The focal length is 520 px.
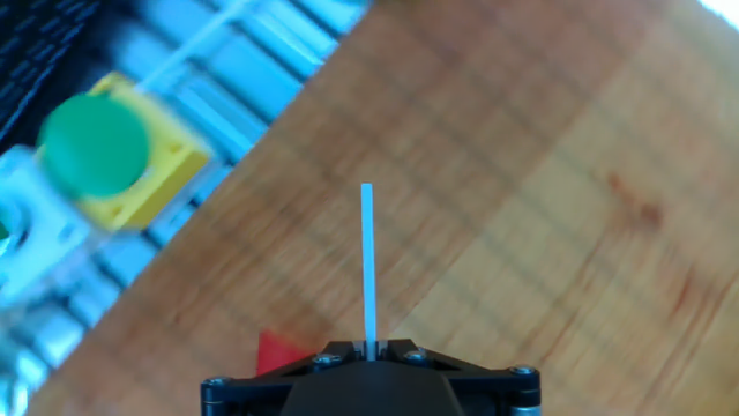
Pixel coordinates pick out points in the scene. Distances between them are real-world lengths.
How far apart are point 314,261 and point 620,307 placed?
222 millimetres

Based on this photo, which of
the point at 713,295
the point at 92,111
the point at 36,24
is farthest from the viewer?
the point at 713,295

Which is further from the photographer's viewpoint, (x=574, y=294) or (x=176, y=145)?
(x=574, y=294)

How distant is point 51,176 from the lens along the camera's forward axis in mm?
310

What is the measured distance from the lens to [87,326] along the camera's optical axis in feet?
1.248

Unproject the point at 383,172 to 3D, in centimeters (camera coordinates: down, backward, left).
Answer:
(-3.1, -37.4, -0.7)

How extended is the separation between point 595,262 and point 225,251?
26.5 centimetres

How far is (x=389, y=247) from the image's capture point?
375 mm

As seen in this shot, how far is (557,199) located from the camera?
1.226 feet

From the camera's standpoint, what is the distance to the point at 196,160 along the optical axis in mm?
326

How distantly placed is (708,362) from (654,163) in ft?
0.486

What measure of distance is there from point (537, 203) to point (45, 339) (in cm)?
36.9

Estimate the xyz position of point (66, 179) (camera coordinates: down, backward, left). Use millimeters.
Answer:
(-20, -294, 173)

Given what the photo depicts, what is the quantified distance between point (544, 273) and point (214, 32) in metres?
0.292

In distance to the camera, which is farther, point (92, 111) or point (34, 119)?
point (34, 119)

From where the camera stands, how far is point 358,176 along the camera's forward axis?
374mm

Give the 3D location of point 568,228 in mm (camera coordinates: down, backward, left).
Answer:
(9, -374, -139)

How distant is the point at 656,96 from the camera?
37.1 cm

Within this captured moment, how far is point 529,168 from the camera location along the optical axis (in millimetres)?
373

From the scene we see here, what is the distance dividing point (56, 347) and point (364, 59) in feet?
1.002

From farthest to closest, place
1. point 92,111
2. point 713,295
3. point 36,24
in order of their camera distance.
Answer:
1. point 713,295
2. point 36,24
3. point 92,111

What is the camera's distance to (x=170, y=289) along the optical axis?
1.235 feet
